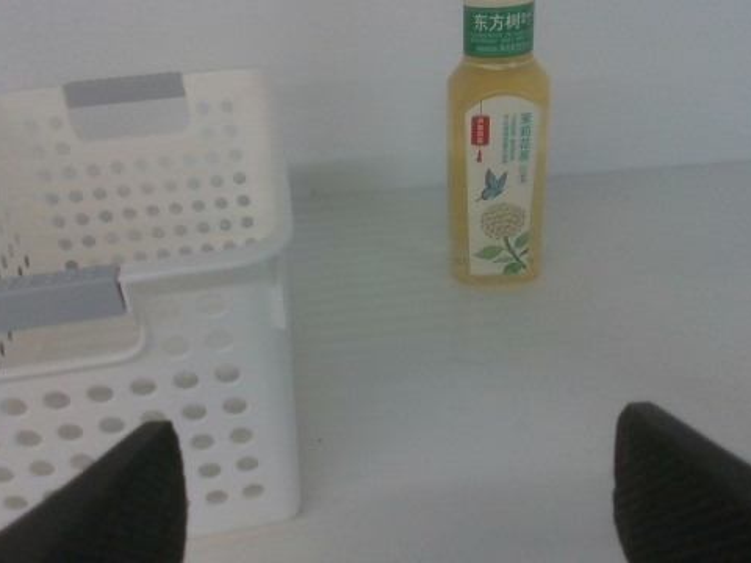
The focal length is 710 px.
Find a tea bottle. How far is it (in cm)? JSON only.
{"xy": [498, 149], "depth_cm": 42.0}
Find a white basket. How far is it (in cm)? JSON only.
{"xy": [88, 313], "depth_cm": 21.5}
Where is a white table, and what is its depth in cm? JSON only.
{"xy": [665, 313], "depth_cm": 42.8}
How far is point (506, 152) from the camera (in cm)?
42.1
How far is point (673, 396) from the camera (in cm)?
36.2
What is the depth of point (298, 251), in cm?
53.8
